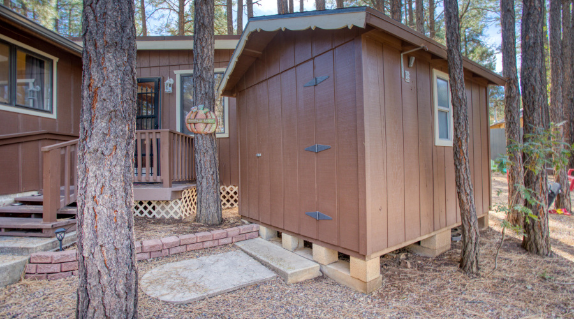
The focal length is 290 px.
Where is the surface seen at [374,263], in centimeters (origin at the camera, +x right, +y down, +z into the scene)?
(79, 94, 266)

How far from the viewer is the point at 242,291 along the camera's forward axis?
8.59 feet

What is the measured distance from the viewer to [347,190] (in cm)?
271

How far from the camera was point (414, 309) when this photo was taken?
7.74 feet

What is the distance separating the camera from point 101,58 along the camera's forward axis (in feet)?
5.57

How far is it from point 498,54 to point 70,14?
20.3m

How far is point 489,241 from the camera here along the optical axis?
405 cm

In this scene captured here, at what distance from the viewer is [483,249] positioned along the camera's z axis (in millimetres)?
3742

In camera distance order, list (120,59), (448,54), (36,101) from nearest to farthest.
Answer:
(120,59) → (448,54) → (36,101)

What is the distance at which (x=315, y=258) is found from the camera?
3.09 metres

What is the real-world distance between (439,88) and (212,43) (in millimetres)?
3137

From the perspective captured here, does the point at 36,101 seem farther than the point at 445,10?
Yes

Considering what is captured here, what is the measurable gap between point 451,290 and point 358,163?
1452 millimetres

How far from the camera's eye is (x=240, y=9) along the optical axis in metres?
10.6

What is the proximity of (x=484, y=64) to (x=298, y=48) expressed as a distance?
15.8 metres

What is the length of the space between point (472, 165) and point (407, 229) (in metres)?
1.84

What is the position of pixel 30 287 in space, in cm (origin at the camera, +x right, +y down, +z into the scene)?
(-218, 108, 249)

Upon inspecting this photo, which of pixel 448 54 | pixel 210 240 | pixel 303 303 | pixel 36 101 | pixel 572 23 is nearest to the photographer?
pixel 303 303

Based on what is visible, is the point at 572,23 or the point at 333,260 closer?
the point at 333,260

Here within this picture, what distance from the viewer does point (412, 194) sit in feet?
9.98

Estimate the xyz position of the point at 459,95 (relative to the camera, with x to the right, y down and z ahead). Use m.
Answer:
(1.71, -0.63, 2.91)

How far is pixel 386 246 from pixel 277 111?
197 cm

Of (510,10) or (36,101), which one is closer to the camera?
(510,10)
